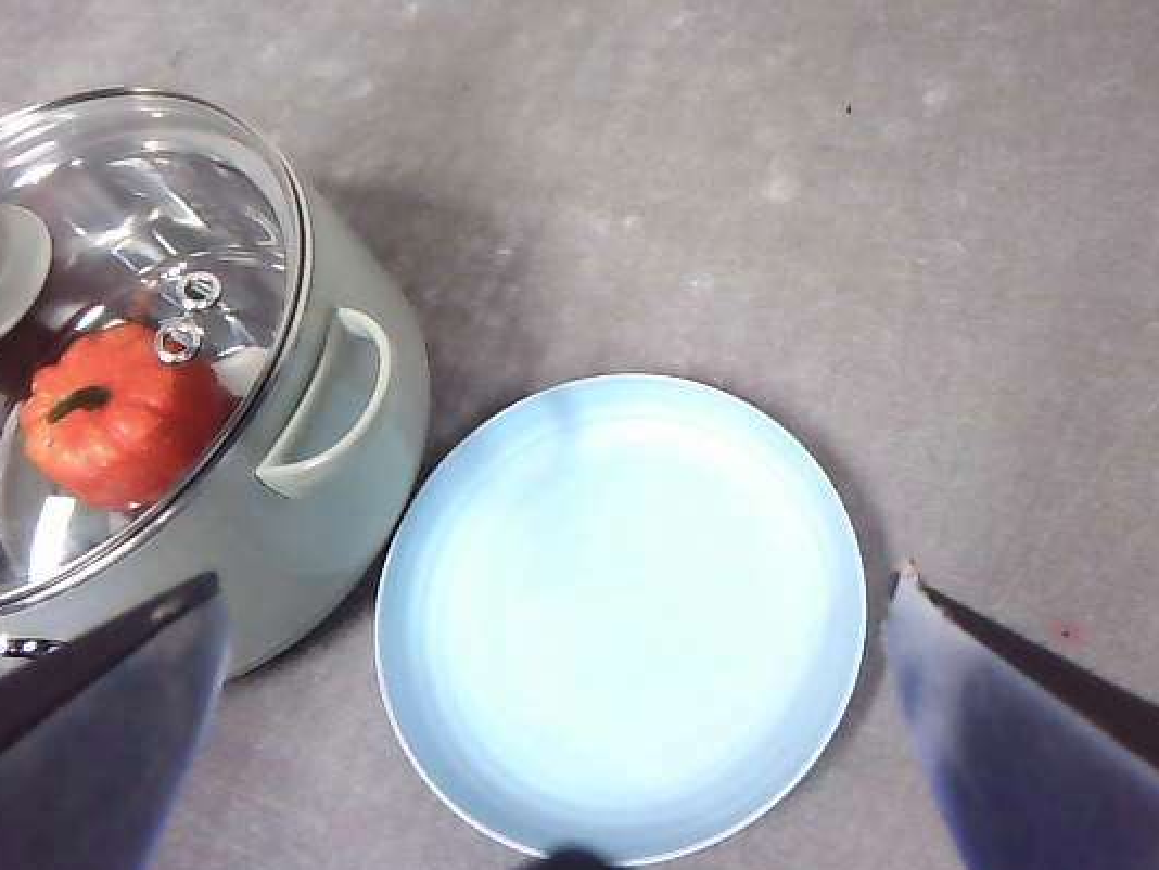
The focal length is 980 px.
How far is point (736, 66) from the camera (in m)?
0.532
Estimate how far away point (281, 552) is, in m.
0.374
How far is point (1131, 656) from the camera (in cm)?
35.2
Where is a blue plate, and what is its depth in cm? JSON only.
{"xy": [619, 608], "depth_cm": 41.0}
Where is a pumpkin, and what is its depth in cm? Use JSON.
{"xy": [118, 421], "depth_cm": 39.7}
